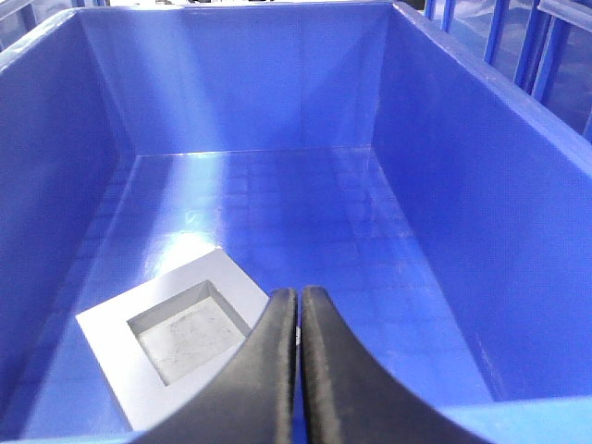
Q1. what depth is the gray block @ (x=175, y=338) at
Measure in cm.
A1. It's 25.6 centimeters away.

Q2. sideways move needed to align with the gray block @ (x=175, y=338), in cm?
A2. It comes to 6.6 centimeters to the left.

